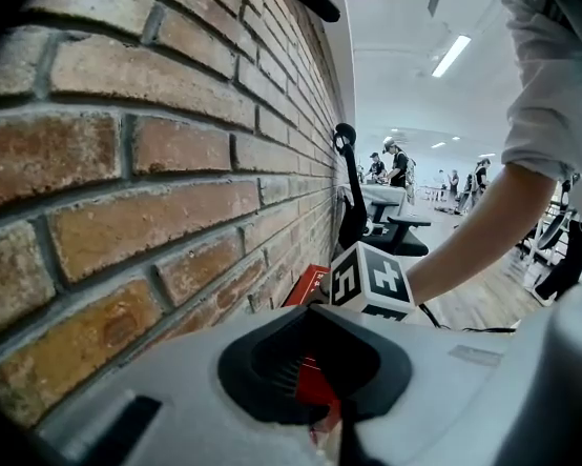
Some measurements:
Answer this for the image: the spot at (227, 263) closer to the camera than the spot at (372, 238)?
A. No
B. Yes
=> B. Yes
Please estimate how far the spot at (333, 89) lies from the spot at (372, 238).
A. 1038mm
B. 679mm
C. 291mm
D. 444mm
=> A. 1038mm
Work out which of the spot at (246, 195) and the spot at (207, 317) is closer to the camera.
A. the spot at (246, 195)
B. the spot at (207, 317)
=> B. the spot at (207, 317)
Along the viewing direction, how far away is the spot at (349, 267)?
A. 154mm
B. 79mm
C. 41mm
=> A. 154mm
